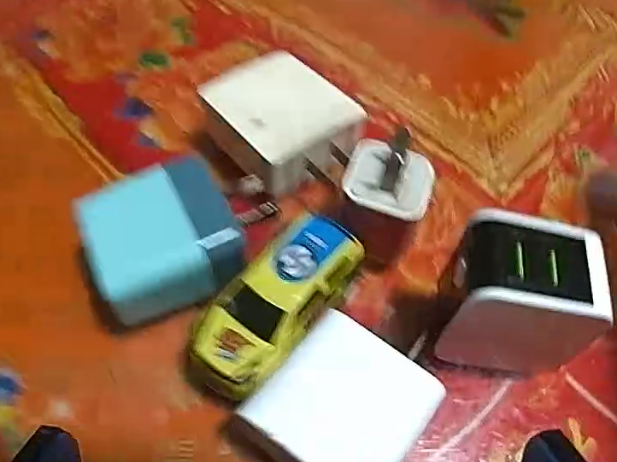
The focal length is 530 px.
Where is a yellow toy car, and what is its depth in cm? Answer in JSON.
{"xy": [274, 308], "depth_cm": 14.9}
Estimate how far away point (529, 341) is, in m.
0.15
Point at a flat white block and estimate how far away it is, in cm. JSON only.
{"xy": [337, 408], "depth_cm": 13.3}
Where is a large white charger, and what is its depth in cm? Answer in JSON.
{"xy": [281, 121], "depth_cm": 18.6}
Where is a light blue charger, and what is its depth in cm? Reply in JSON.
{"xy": [154, 246], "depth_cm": 15.1}
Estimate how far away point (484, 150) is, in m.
0.23
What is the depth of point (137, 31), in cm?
25.5
